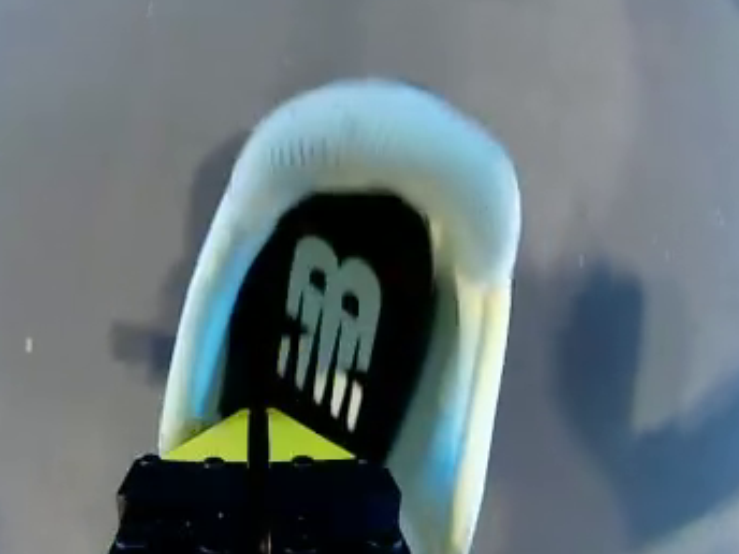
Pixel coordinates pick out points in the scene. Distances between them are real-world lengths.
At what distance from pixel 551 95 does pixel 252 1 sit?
0.137 meters

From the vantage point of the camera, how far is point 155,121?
0.163 m

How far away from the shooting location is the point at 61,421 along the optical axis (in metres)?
0.169

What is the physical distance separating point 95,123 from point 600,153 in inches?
8.87

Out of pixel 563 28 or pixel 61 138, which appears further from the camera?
pixel 563 28

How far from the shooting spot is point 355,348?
133 mm

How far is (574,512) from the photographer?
200mm

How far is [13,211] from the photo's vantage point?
6.22 inches

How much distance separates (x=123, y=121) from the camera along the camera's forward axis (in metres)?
0.161

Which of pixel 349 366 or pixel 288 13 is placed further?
pixel 288 13

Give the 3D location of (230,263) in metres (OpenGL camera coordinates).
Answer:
(-0.030, 0.003, -0.095)

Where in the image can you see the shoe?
(377, 127)

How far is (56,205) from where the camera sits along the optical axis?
161mm

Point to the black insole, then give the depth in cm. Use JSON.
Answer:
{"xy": [331, 318], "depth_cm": 13.3}

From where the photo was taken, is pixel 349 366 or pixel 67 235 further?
pixel 67 235

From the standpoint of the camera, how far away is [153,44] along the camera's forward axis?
16.0cm

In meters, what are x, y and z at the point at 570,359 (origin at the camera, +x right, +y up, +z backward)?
(0.092, -0.038, -0.190)

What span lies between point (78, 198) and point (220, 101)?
7.4 cm
